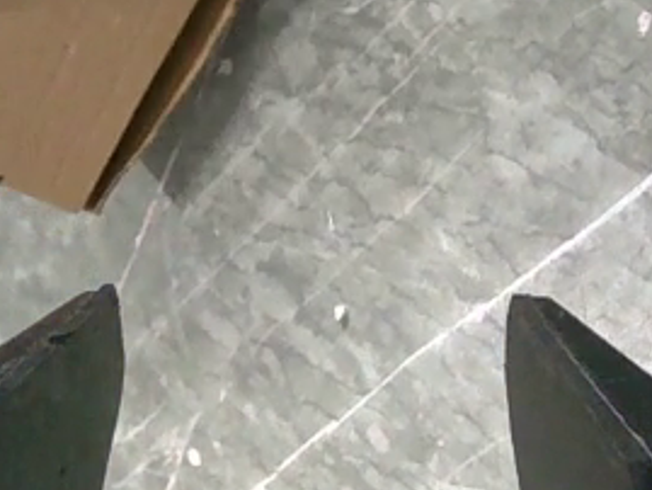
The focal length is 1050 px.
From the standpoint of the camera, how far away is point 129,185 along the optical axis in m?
0.436

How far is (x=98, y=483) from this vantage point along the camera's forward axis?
134 mm

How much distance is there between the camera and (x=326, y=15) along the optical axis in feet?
1.131

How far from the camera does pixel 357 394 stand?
12.70 inches

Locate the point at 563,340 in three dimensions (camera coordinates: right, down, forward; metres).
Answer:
(0.027, 0.011, 0.118)

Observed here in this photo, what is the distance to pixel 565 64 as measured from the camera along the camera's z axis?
0.882 ft

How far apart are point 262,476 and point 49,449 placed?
0.248 meters

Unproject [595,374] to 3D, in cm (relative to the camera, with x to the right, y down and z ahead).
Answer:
(2.7, 1.3, 10.7)

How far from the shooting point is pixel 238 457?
36.8cm

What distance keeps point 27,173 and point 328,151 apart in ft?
0.371

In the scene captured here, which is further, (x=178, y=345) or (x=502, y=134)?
(x=178, y=345)

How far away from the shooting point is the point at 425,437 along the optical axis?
0.300m

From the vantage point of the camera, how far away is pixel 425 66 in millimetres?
308

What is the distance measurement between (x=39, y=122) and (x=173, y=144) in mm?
62

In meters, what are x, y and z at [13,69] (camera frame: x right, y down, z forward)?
(-0.104, -0.059, 0.351)

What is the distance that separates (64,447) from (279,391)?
0.234m

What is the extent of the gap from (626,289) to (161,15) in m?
0.177

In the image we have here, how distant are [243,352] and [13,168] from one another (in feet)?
0.344

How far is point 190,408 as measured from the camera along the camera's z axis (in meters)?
0.391
